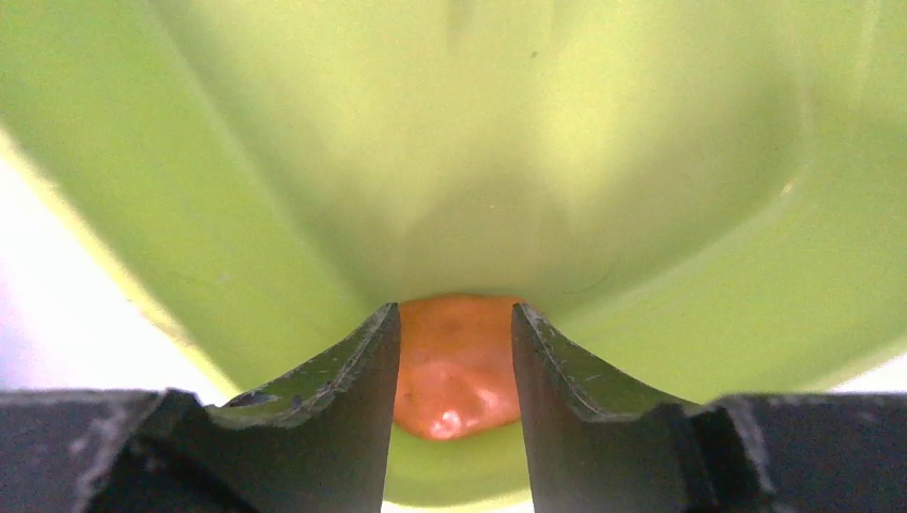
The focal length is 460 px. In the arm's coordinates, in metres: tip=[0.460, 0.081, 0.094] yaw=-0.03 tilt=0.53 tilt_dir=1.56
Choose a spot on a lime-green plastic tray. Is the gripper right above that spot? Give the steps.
Lime-green plastic tray: at (625, 160)
Spot straight below the gripper: (458, 235)
Gap right in the image: about 0.077 m
Gap up in the image: about 0.036 m
Image right, in the arm's axes = (cos(yaw), sin(yaw)) = (cos(-0.03), sin(-0.03)) = (1.000, -0.030)
Image up, in the arm's axes = (-sin(yaw), cos(yaw)) = (0.030, 1.000)
Move = gap right * image right + gap up * image up = 0.077 * (1.000, -0.030) + 0.036 * (0.030, 1.000) = (0.078, 0.034) m
Goal = tip + move = (0.460, 0.081) + (0.078, 0.034) = (0.538, 0.115) m
Length of the move = sqrt(0.078^2 + 0.034^2) = 0.085 m
Lined up (within 0.02 m)? 0.085 >= 0.02, so no
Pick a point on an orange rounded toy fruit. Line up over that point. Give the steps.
Orange rounded toy fruit: at (455, 401)
Spot straight below the gripper: (458, 235)
Gap right in the image: about 0.000 m
Gap up in the image: about -0.056 m
Image right, in the arm's axes = (cos(yaw), sin(yaw)) = (cos(-0.03), sin(-0.03)) = (1.000, -0.030)
Image up, in the arm's axes = (-sin(yaw), cos(yaw)) = (0.030, 1.000)
Move = gap right * image right + gap up * image up = 0.000 * (1.000, -0.030) + (-0.056) * (0.030, 1.000) = (-0.002, -0.056) m
Goal = tip + move = (0.460, 0.081) + (-0.002, -0.056) = (0.458, 0.025) m
Length of the move = sqrt((-0.002)^2 + (-0.056)^2) = 0.056 m
Lined up before the move (within 0.02 m)? 0.056 >= 0.02, so no
